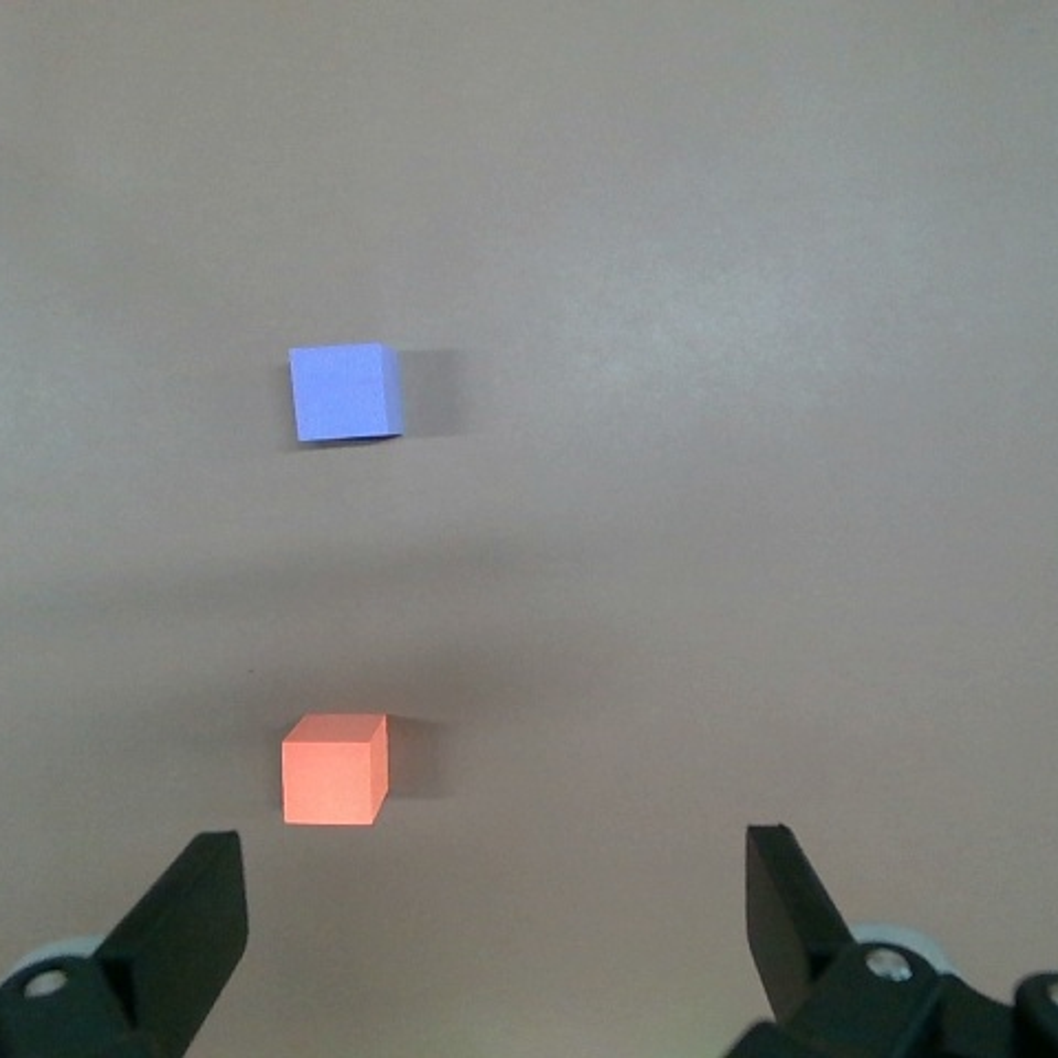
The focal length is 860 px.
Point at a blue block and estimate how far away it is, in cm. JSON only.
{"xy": [342, 384], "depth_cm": 55.0}
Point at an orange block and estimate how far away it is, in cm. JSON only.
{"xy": [333, 750], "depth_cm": 59.1}
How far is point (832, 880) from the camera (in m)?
0.66
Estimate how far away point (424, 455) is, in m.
0.62
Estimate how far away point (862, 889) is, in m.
0.66
